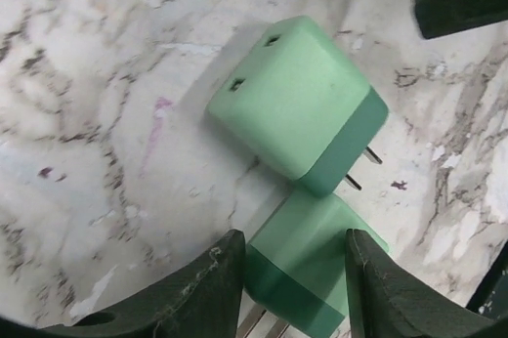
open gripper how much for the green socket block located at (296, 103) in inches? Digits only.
1.9
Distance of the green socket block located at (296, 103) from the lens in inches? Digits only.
5.0
